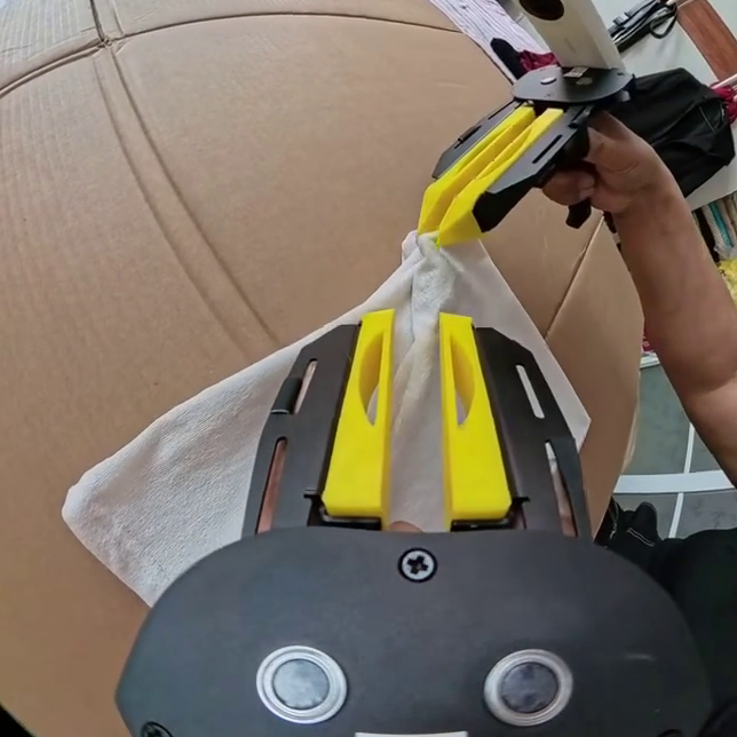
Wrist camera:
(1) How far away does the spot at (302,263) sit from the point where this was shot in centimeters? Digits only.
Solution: 26.0
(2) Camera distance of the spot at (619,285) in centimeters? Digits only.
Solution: 58.9
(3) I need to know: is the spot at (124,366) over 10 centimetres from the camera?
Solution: yes
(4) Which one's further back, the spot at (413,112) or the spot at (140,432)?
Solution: spot at (413,112)
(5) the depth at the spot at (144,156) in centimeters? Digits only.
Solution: 20.3
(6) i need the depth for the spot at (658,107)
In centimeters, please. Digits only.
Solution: 99.2
